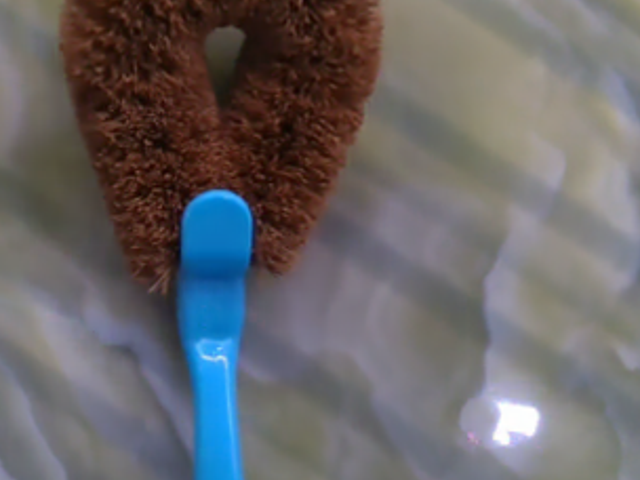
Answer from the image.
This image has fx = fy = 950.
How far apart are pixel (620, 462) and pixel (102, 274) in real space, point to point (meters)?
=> 0.158
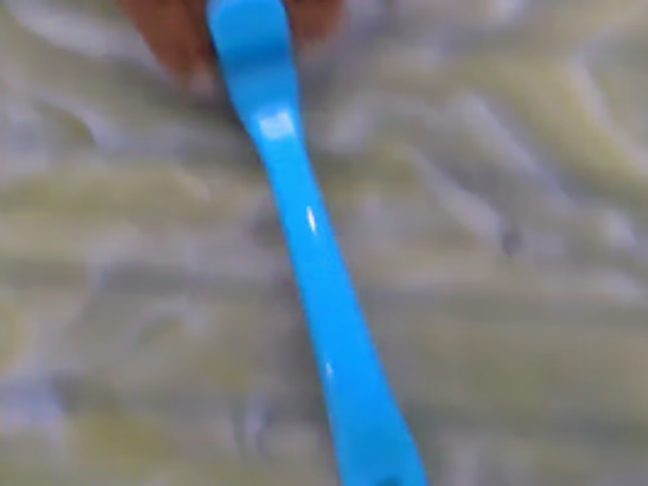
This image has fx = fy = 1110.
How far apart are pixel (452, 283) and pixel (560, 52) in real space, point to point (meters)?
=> 0.072
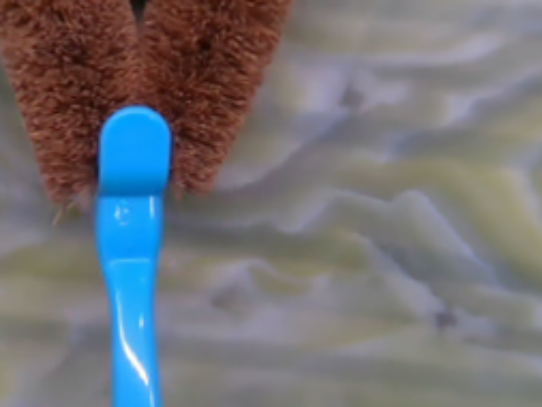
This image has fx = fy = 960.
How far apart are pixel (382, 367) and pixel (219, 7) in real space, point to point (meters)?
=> 0.159
